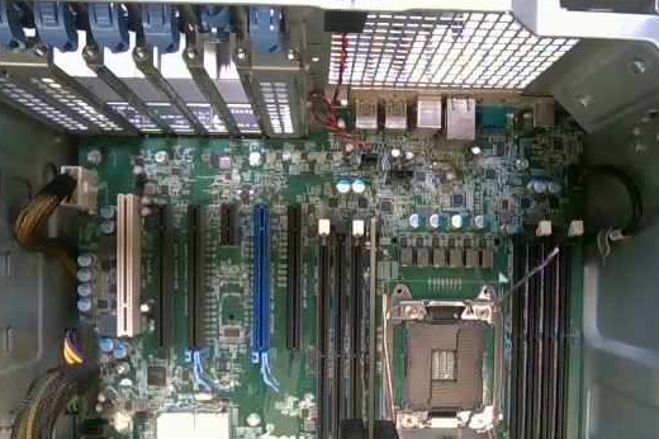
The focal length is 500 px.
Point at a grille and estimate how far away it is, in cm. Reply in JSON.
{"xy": [430, 48], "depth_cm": 22.9}
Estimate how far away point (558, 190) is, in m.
0.31
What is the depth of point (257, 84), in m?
0.22
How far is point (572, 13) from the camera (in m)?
0.18
